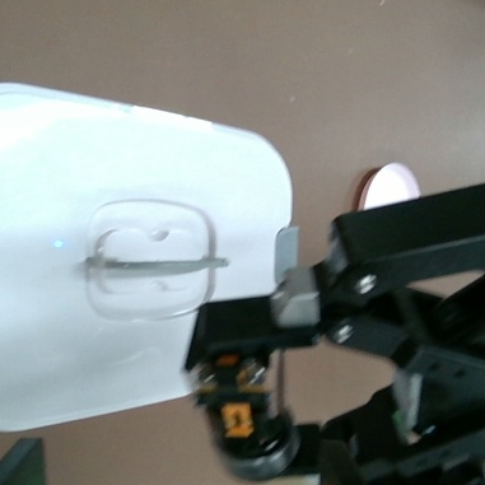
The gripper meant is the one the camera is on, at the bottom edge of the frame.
| the box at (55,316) position wrt fingertips | 10 centimeters left / 2 centimeters up / 19 centimeters forward |
